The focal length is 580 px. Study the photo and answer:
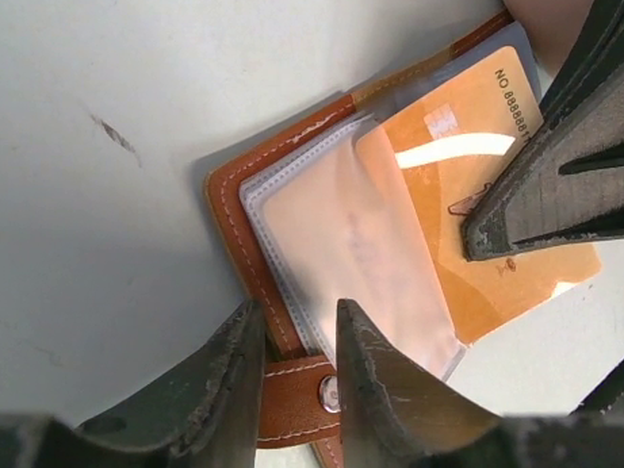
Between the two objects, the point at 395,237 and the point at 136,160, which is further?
the point at 395,237

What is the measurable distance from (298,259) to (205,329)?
0.030 meters

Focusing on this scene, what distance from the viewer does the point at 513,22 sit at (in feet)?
0.703

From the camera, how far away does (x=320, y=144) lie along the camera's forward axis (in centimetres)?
15.7

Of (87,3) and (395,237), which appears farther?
(395,237)

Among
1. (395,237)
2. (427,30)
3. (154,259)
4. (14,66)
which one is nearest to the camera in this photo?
(14,66)

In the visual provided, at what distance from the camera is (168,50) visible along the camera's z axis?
0.439 ft

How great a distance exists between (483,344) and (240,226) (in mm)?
129

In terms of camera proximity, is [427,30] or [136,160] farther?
[427,30]

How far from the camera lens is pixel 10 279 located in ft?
0.372

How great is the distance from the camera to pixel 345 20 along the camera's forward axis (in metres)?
0.171

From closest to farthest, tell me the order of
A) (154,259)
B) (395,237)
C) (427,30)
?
(154,259)
(395,237)
(427,30)

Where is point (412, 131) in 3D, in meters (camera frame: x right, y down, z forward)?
(0.029, -0.030, 0.171)

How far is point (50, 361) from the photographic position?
119 millimetres

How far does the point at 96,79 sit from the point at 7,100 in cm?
1.9

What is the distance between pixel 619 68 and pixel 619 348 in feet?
0.695

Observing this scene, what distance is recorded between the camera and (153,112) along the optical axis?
13.2 cm

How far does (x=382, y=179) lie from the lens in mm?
171

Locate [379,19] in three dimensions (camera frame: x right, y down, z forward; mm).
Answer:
(21, -66, 180)

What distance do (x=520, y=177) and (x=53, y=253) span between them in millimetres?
128

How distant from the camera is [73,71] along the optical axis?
12.0 centimetres

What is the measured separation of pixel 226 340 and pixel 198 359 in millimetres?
11

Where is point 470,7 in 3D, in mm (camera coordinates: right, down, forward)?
(57, -81, 211)
